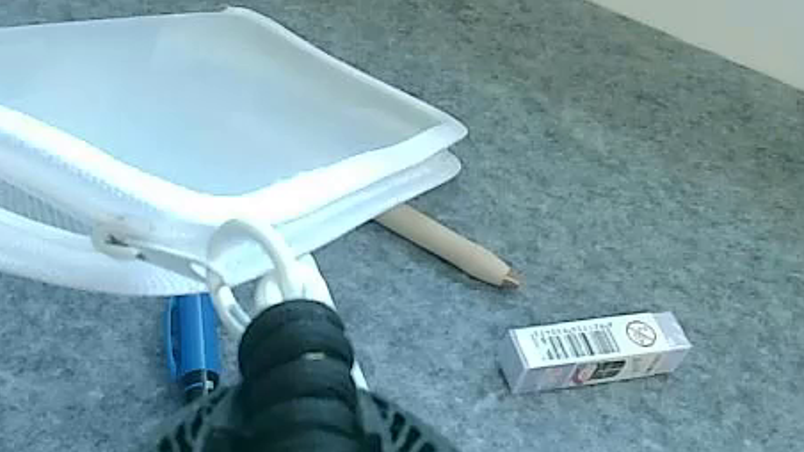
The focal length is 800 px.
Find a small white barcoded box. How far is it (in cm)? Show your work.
Position in the image: (621, 347)
Edge pixels: (500, 364), (685, 338)
Apparent size = √((685 - 500)² + (364 - 338)²) = 187 px
Physical size ≈ 6.1 cm
Distance from the camera = focal length × physical size / apparent size = 800 × 6.1 / 187 = 26.1 cm
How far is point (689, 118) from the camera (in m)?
0.377
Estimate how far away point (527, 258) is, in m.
0.299
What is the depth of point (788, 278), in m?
0.310
